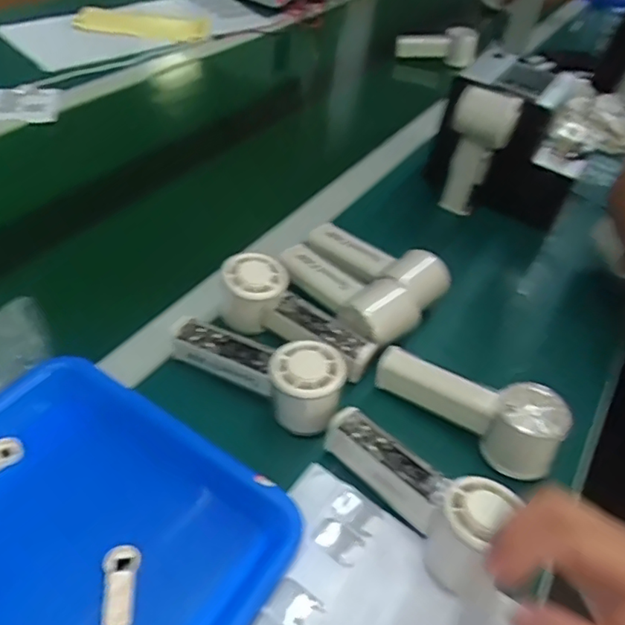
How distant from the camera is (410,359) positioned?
1.543 ft

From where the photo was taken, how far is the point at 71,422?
425 millimetres

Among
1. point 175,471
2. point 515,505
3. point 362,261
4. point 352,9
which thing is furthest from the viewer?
point 352,9

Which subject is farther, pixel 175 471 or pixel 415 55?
pixel 415 55

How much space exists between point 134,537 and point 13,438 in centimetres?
12.0

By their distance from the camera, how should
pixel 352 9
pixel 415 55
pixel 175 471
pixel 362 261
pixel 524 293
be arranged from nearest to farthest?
pixel 175 471
pixel 362 261
pixel 524 293
pixel 415 55
pixel 352 9

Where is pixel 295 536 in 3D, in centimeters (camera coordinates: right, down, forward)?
(-1.2, 15.6, 38.2)

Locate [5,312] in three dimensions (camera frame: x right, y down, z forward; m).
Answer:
(-0.247, 0.000, 0.441)

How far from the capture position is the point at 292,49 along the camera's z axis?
4.422 ft

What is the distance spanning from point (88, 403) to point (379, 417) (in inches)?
9.61

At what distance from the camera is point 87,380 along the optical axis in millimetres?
437

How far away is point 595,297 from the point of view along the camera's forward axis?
0.56 metres

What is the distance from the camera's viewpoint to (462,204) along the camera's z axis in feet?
2.27

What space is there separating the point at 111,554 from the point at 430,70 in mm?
1011

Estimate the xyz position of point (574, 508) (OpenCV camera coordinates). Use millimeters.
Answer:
(138, 103, 289)

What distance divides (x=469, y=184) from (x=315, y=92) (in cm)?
93.1

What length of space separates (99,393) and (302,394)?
0.531 feet

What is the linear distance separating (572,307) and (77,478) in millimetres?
496

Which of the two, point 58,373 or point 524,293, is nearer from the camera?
point 58,373

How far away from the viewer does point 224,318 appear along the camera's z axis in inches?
20.52

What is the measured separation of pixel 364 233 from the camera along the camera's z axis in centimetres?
73.6

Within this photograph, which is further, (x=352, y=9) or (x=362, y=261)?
(x=352, y=9)

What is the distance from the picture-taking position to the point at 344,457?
0.42m
